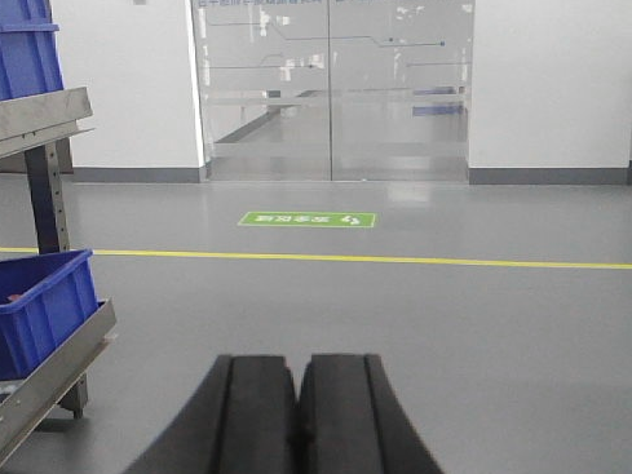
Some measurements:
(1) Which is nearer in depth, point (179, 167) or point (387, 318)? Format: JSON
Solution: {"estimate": "point (387, 318)"}
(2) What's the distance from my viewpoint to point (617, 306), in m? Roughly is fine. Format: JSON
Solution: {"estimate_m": 2.3}
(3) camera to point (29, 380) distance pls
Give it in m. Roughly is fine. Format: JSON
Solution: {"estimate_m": 1.3}
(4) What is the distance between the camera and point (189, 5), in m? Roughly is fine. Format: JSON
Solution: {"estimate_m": 4.0}
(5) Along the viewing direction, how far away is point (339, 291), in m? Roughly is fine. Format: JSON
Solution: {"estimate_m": 2.5}
